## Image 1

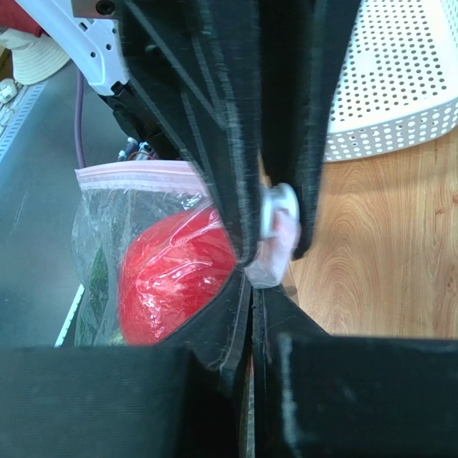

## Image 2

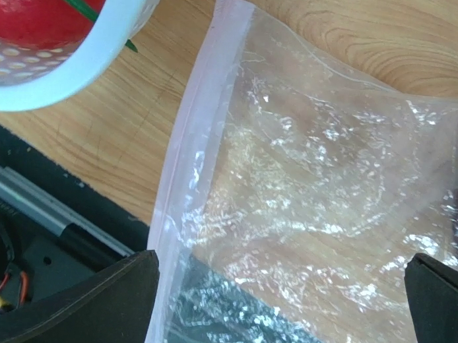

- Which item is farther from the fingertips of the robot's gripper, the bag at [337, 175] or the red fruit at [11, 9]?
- The red fruit
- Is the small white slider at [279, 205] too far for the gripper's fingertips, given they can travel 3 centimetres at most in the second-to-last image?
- Yep
